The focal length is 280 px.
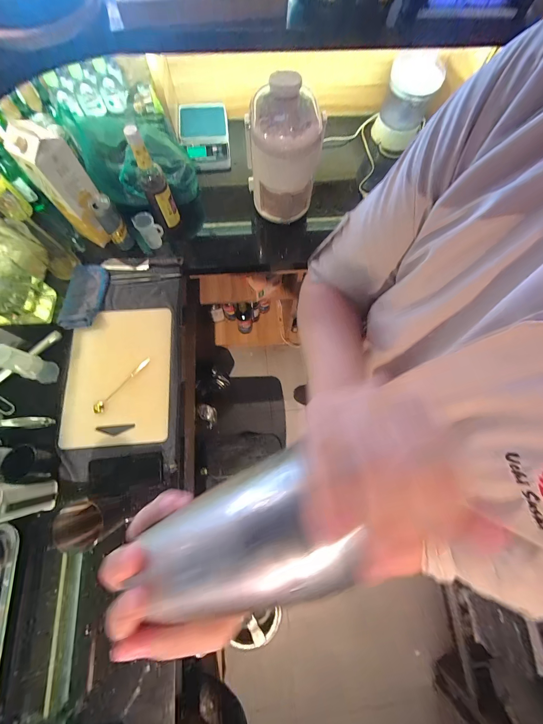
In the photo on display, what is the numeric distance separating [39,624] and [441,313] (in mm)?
910

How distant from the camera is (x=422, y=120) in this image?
3.001 feet

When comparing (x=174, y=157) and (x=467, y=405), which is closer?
(x=467, y=405)

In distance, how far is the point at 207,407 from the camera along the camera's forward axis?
43.55 inches

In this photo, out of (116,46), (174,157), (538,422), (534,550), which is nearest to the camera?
(538,422)

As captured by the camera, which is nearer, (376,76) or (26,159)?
(26,159)

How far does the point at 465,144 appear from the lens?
0.684 ft

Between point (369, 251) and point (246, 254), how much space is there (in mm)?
783

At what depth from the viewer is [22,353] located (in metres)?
0.614

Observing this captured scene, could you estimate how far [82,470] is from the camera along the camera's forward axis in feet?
2.098

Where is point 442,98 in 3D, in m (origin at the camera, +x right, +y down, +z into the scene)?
(0.510, -0.786, 0.829)

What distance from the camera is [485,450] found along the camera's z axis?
23.5 cm

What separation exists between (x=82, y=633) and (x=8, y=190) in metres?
1.083

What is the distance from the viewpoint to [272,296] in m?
1.085

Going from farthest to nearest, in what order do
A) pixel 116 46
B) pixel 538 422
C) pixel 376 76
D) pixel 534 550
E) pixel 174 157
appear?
1. pixel 376 76
2. pixel 174 157
3. pixel 116 46
4. pixel 534 550
5. pixel 538 422

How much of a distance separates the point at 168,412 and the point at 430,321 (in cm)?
62.1

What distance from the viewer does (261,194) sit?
2.523 feet

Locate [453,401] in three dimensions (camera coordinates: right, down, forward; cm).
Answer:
(16.1, 3.5, 24.7)

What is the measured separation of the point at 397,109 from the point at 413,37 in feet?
0.950

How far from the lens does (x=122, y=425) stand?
670mm

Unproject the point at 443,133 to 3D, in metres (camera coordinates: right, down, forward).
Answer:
(0.135, -0.179, 0.218)

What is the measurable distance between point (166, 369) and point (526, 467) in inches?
27.51
